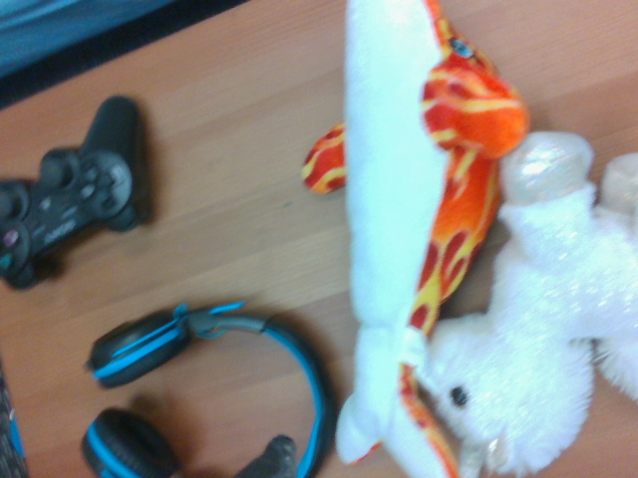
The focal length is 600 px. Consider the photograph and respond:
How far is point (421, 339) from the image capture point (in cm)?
32.8

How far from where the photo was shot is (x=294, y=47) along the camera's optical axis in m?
0.418

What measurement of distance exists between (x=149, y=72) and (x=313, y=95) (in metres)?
0.125

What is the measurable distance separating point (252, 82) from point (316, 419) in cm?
23.3

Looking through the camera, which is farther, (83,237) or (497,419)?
(83,237)

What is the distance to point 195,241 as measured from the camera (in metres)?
0.431

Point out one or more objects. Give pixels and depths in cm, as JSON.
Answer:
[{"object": "plush", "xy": [399, 199], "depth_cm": 31.6}]

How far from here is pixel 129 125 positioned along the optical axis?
0.428 meters

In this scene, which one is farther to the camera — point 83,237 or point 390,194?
point 83,237

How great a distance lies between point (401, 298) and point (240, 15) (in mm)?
236

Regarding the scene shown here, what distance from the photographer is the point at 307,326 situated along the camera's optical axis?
0.411 m

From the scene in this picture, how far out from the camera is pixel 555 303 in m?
0.299

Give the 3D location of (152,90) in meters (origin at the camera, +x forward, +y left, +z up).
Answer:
(0.442, 0.122, 0.104)

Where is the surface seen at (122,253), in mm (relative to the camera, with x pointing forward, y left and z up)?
(445, 145, -15)

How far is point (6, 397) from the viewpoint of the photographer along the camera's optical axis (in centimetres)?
46.6

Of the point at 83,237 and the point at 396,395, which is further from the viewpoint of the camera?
the point at 83,237

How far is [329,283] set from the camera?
408mm

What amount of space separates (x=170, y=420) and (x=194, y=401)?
0.023 metres
